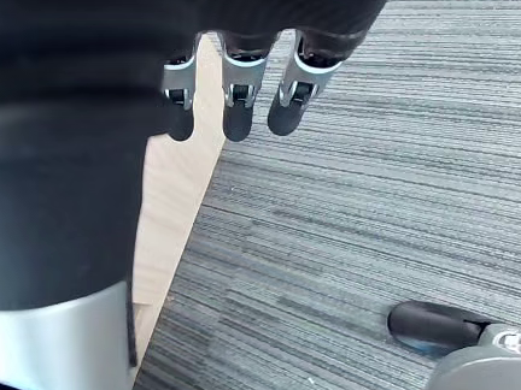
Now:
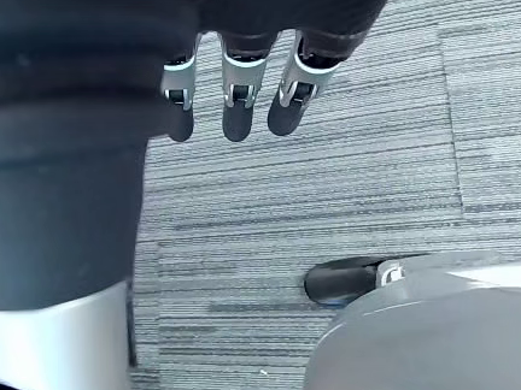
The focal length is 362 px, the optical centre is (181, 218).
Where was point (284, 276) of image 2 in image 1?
[370, 298]
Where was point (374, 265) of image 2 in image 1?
[479, 324]
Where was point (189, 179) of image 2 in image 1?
[305, 170]
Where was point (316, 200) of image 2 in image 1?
[438, 234]
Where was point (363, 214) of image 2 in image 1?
[487, 267]
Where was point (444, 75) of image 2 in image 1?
out of view
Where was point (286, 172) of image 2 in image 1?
[414, 194]
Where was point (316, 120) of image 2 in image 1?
[472, 149]
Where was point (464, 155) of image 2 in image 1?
out of view
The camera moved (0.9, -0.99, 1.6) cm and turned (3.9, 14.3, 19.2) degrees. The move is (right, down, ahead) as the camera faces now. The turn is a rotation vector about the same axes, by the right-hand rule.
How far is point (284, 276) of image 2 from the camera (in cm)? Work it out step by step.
Same point in image 1: (370, 298)
Lens distortion: small
Without the rotation = (370, 298) rotated by (-3.9, -14.3, -19.2) degrees = (287, 268)
Parallax in y = 268 − 276 = -8 px, too small to triangulate
Depth ≈ 58.1 cm
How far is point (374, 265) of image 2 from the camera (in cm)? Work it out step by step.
Same point in image 1: (479, 324)
Lens distortion: small
Without the rotation = (479, 324) rotated by (-3.9, -14.3, -19.2) degrees = (373, 256)
Parallax in y = 256 − 265 = -9 px, too small to triangulate
Depth ≈ 51.6 cm
